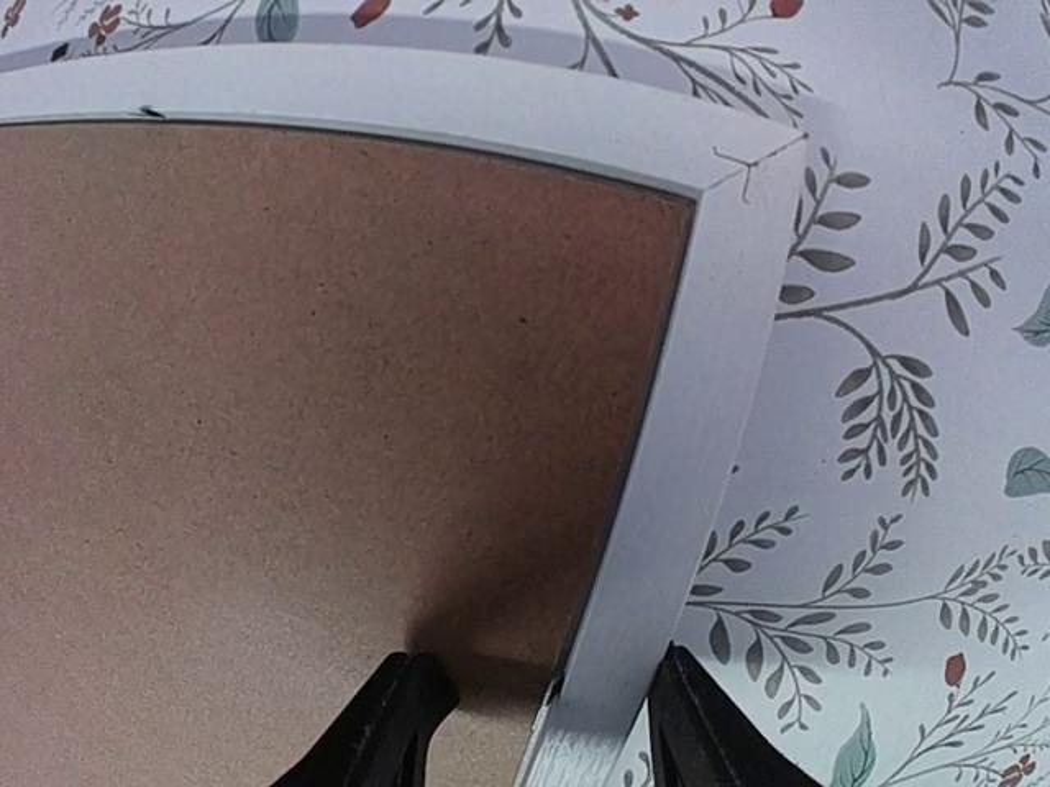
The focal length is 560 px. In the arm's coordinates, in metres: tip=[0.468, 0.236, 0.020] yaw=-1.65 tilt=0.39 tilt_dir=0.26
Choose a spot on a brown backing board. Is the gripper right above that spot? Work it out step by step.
Brown backing board: pixel (325, 376)
Going straight down, the gripper lands at: (535, 676)
Offset right in the image ≈ -0.034 m
Offset up in the image ≈ 0.055 m
Image right, in the arm's axes = (cos(yaw), sin(yaw)) = (cos(-1.65), sin(-1.65)) = (-0.079, -0.997)
Image up, in the arm's axes = (-sin(yaw), cos(yaw)) = (0.997, -0.079)
Move = offset right × image right + offset up × image up = -0.034 × (-0.079, -0.997) + 0.055 × (0.997, -0.079) = (0.058, 0.030) m
Goal = tip + move = (0.468, 0.236) + (0.058, 0.030) = (0.526, 0.266) m
Length of the move = √(0.058² + 0.030²) = 0.065 m
Lined up (within 0.02 m)? 0.065 ≥ 0.02, so no
